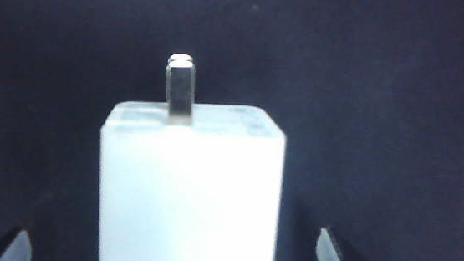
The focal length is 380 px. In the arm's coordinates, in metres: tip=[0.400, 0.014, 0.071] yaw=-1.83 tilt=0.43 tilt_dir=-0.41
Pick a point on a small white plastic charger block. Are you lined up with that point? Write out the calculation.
Small white plastic charger block: at (191, 193)
Spot straight below the gripper: (174, 232)
Offset right in the image ~ 0.005 m
Offset up in the image ~ 0.014 m
Image right, in the arm's axes = (cos(yaw), sin(yaw)) = (cos(-1.83), sin(-1.83)) = (-0.256, -0.967)
Image up, in the arm's axes = (-sin(yaw), cos(yaw)) = (0.967, -0.256)
Move = offset right * image right + offset up * image up = 0.005 * (-0.256, -0.967) + 0.014 * (0.967, -0.256) = (0.012, -0.008) m
New position = tip + move = (0.400, 0.014) + (0.012, -0.008) = (0.412, 0.006) m
Length of the move = sqrt(0.012**2 + (-0.008)**2) = 0.014 m
Lined up (within 0.02 m)? 0.014 < 0.02, so yes
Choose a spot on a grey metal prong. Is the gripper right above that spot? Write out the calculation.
Grey metal prong: at (183, 106)
Spot straight below the gripper: (174, 232)
Offset right in the image ~ 0.002 m
Offset up in the image ~ 0.032 m
Image right, in the arm's axes = (cos(yaw), sin(yaw)) = (cos(-1.83), sin(-1.83)) = (-0.256, -0.967)
Image up, in the arm's axes = (-sin(yaw), cos(yaw)) = (0.967, -0.256)
Move = offset right * image right + offset up * image up = 0.002 * (-0.256, -0.967) + 0.032 * (0.967, -0.256) = (0.030, -0.010) m
New position = tip + move = (0.400, 0.014) + (0.030, -0.010) = (0.430, 0.004) m
Length of the move = sqrt(0.030**2 + (-0.010)**2) = 0.032 m
Lined up (within 0.02 m)? 0.032 >= 0.02, so no
